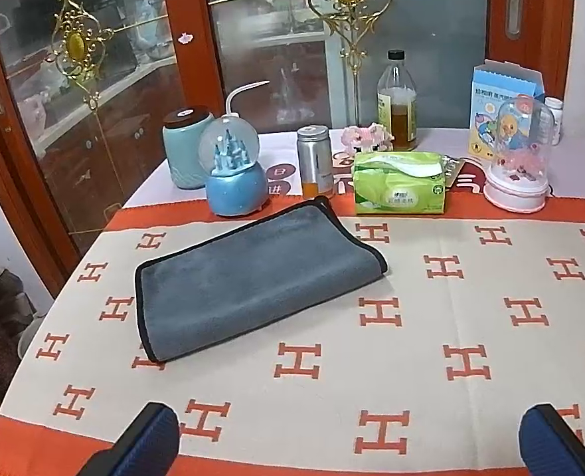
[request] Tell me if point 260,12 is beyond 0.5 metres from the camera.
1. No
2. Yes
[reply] 2.
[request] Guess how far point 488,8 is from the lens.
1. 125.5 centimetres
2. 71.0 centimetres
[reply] 2.
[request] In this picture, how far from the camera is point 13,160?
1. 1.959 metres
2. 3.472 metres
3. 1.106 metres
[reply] 3.
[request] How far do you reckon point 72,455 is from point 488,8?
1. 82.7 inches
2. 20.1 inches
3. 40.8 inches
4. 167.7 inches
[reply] 3.
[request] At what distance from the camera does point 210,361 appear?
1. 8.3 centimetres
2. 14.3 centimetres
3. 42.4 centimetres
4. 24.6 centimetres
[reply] 3.
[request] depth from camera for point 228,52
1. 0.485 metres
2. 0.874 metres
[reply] 2.
